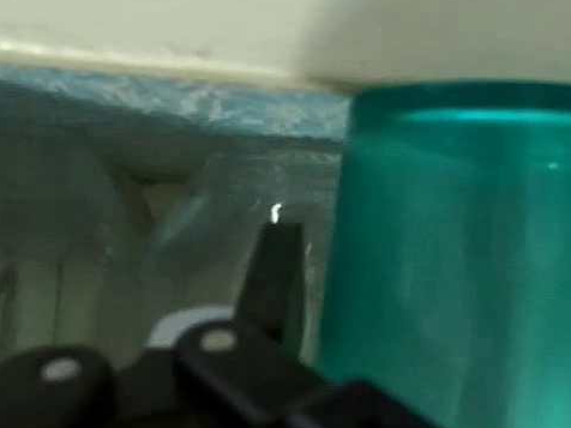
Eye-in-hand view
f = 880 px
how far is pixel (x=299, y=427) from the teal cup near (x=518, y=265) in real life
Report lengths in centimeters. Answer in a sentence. Between the teal cup near (x=518, y=265) and pixel (x=299, y=427), the distance is 6.2 centimeters.
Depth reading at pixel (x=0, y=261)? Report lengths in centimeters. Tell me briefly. The camera's distance to pixel (x=0, y=261) comes out to 24.6 centimeters.
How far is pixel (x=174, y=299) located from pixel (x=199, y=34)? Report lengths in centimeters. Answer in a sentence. Measured point to point, pixel (x=174, y=299) and pixel (x=199, y=34) are 11.6 centimeters apart.
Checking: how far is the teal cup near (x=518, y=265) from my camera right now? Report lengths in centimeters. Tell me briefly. The teal cup near (x=518, y=265) sits 14.1 centimeters from the camera.
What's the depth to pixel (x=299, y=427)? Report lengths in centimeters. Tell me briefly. In camera coordinates, pixel (x=299, y=427) has a depth of 9.3 centimeters.
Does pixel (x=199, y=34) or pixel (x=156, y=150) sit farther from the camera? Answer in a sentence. Depth comparison of pixel (x=199, y=34) and pixel (x=156, y=150): the farther is pixel (x=156, y=150).
